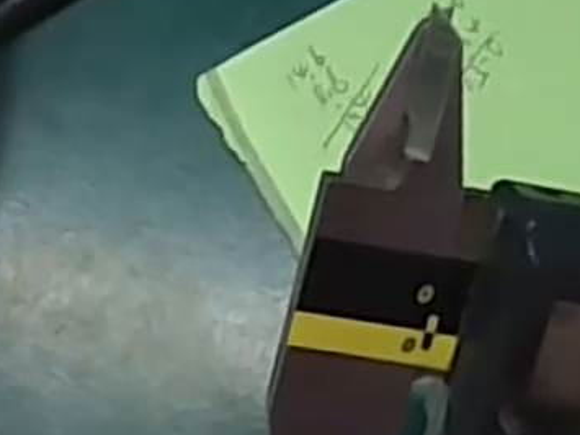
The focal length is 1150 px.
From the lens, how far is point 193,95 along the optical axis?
23.0 cm

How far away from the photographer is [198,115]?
0.753 ft

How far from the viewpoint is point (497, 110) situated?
0.23m

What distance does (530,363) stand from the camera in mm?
122

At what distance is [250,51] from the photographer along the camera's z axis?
0.760 feet

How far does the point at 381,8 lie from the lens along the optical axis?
23.4 cm

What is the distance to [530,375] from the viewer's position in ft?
0.40
